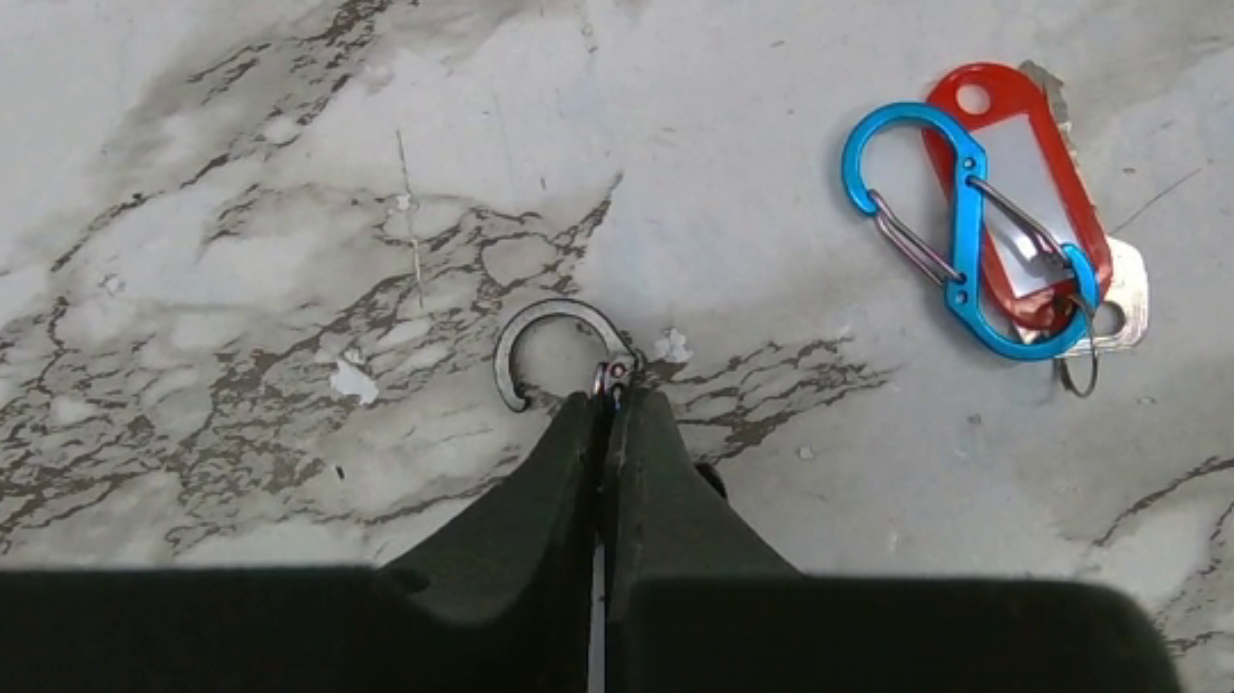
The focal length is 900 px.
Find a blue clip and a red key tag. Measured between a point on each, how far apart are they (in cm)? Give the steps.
Blue clip: pixel (959, 276), depth ≈ 14.9 cm
Red key tag: pixel (991, 96), depth ≈ 15.7 cm
Offset in the image plane ≈ 3.3 cm
Depth offset = 15.7 − 14.9 = 0.8 cm
Straight-line distance = √(offset in the image plane² + depth offset²) = √(3.3² + 0.8²) = 3.4 cm
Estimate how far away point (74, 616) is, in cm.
3.2
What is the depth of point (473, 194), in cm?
15.7
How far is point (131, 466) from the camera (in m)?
0.15
